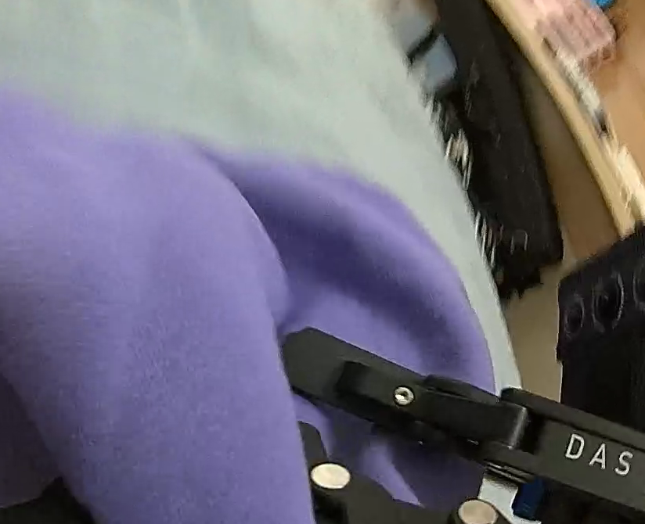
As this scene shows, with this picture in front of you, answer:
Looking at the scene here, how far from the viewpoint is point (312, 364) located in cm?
13.9

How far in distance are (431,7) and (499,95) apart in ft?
1.073

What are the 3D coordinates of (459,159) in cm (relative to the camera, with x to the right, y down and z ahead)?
(31.5, -22.3, 104.0)

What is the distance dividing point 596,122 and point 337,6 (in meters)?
0.612

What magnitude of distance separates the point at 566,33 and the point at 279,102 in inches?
38.92

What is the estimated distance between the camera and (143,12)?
0.286 meters

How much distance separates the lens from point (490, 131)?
3.281 ft

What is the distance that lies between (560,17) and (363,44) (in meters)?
0.715

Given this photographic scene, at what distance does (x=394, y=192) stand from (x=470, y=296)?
17.8 cm

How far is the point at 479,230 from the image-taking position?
984 millimetres

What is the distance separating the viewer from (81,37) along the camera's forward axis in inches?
9.05

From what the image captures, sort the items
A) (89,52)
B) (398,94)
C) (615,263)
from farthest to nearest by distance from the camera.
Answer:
(398,94), (89,52), (615,263)

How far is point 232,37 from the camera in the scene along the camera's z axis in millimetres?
367

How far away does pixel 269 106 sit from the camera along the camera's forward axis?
368 mm

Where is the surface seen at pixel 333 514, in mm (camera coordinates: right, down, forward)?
(4, 46, 81)

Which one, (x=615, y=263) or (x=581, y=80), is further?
(x=581, y=80)

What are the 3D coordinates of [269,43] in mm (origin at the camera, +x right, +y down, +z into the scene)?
(-41, -204, 417)

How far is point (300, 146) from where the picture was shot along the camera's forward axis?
38.0 cm

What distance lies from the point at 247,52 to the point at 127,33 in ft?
0.433

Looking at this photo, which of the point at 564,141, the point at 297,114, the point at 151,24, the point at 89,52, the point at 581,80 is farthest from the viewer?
the point at 564,141

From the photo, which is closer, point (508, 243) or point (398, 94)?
point (398, 94)

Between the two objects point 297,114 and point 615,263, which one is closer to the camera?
point 615,263

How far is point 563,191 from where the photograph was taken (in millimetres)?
1114
